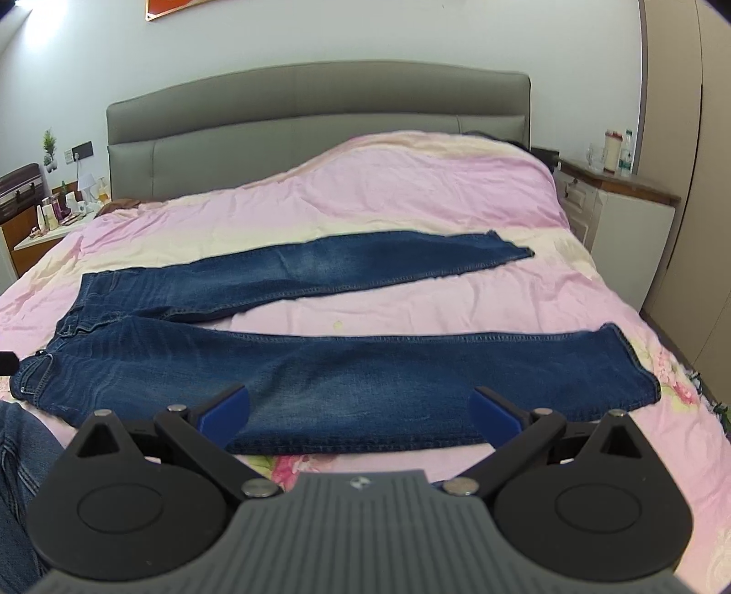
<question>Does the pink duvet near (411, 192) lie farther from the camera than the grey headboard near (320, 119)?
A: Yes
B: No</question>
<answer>B</answer>
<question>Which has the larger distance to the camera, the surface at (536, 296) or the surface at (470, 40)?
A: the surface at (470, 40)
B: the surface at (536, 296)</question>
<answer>A</answer>
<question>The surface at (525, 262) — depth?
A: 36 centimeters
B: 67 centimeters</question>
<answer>B</answer>
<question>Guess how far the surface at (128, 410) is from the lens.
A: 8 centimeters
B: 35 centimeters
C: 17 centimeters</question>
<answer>B</answer>
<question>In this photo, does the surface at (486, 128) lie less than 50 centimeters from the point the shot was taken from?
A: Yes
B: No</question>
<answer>B</answer>
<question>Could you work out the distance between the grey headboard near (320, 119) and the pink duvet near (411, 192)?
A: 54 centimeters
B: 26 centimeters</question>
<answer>A</answer>
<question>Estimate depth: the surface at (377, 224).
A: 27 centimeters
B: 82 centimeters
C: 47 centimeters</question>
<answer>B</answer>
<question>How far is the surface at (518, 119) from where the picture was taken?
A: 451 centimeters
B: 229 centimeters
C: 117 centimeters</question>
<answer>C</answer>
